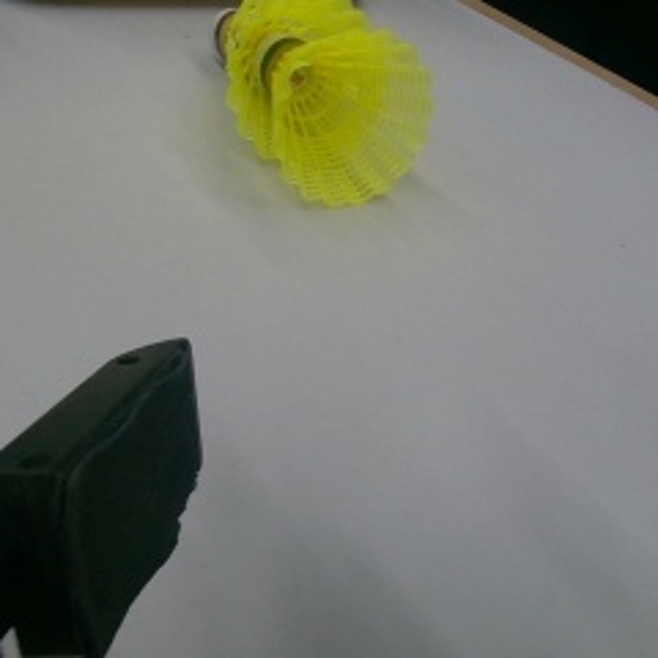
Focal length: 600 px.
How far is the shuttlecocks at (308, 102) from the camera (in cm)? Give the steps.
Physical span ≈ 7.9 cm
Edges: (228, 102), (431, 102)
Apparent span = 431 - 228 = 203 px
Distance = focal length · physical span / apparent span = 600 · 7.9 / 203 = 23.3 cm
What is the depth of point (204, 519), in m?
0.13
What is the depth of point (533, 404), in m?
0.18
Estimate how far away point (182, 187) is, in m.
0.22
